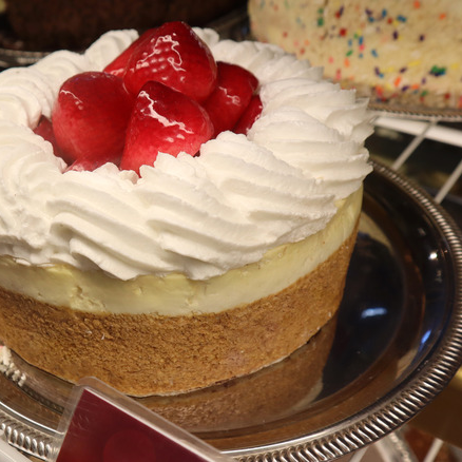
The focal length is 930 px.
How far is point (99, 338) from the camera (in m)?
0.435
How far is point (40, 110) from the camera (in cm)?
48.7
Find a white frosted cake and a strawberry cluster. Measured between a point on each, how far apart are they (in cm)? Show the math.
White frosted cake: pixel (158, 226), depth ≈ 39.2 cm
Strawberry cluster: pixel (151, 102), depth ≈ 42.4 cm
Gap in the image plane ≈ 5.6 cm
Depth gap = 42.4 - 39.2 = 3.2 cm
Distance = sqrt(gap in the image plane^2 + depth gap^2) = sqrt(5.6^2 + 3.2^2) = 6.4 cm
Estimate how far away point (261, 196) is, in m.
0.402
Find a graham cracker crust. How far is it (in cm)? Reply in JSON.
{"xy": [162, 335], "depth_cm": 43.0}
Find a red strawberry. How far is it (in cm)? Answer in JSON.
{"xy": [173, 62], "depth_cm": 45.4}
